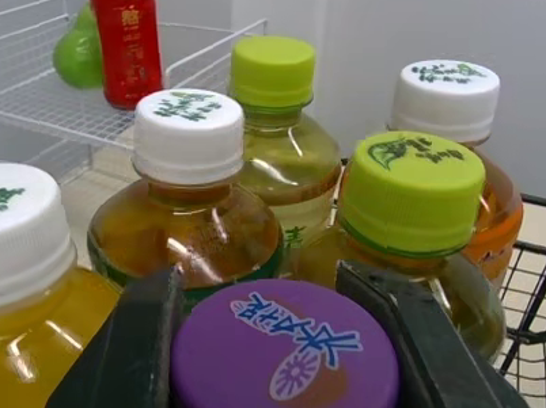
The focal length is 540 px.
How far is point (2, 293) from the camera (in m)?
0.104
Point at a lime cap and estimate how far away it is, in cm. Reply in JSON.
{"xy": [413, 185], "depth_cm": 11.7}
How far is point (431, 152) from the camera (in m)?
0.129
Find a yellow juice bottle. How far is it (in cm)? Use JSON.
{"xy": [188, 218], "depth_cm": 15.3}
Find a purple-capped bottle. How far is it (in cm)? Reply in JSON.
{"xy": [284, 368], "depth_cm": 6.8}
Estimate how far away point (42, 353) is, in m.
0.113
